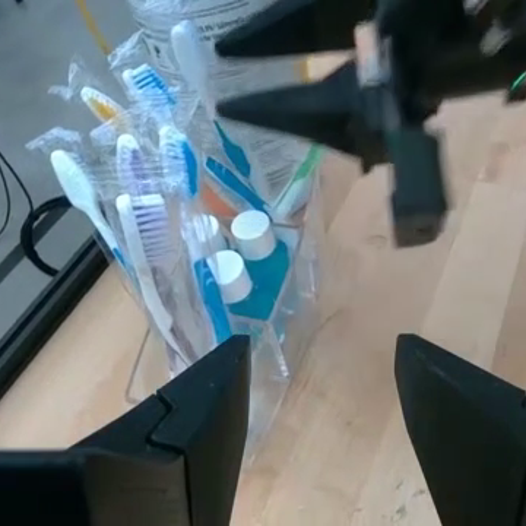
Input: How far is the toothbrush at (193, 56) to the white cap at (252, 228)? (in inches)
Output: 3.9 in
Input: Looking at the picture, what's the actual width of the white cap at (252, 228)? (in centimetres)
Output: 2.1 cm
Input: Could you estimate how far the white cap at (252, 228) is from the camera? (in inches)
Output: 10.5 in
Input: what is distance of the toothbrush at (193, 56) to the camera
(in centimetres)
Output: 25.6 cm
